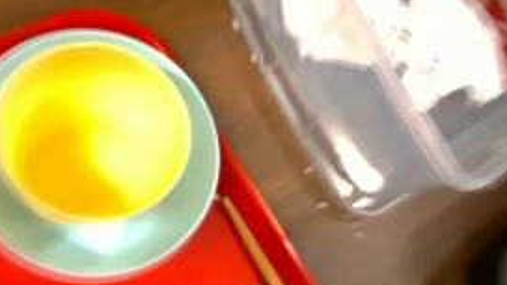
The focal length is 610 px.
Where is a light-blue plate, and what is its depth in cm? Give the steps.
Pixel: (88, 252)
Edge pixels: (86, 30), (86, 280)
Apparent size = 280 - 30 = 250 px
True size ~ 10.6 cm
Distance = focal length * true size / apparent size = 610 * 10.6 / 250 = 25.9 cm
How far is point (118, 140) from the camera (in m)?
0.257
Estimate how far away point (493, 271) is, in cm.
42.3
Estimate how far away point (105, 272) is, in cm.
26.4
